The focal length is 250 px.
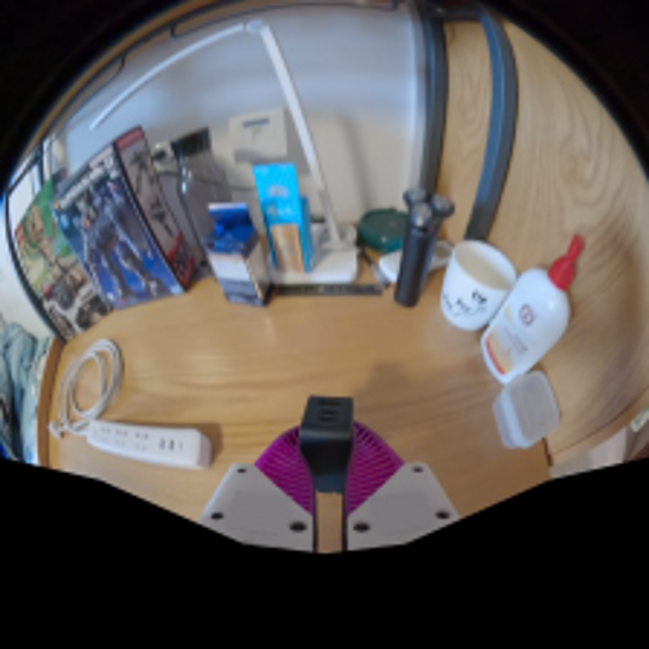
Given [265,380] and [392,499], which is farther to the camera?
[265,380]

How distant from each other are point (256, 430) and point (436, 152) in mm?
515

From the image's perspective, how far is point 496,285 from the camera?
24.4cm

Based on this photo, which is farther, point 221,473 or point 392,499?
point 221,473

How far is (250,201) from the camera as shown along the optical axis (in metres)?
0.413

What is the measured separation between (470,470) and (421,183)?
0.482 meters

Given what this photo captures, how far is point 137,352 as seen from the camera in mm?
322

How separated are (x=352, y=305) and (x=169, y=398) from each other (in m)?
0.280

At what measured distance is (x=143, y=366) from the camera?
0.306 m

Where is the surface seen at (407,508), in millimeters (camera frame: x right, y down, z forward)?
(28, 64, 66)

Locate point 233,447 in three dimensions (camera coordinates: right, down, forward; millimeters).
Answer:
(-100, 135, 240)

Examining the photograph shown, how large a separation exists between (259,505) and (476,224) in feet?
1.244

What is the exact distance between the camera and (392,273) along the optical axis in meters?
0.358

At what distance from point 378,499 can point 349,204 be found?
495 mm

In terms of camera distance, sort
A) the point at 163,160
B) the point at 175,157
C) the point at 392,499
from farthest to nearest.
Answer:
the point at 163,160, the point at 175,157, the point at 392,499

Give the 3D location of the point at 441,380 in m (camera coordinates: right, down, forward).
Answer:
(0.138, 0.068, 0.272)

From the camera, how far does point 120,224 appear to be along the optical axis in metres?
0.244

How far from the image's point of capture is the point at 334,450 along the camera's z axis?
111mm

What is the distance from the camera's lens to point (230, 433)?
25.1 centimetres

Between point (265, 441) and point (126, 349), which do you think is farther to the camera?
point (126, 349)

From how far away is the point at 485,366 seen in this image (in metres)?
0.276

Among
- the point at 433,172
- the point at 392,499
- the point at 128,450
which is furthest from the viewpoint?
the point at 433,172

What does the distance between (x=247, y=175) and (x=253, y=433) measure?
0.403 m
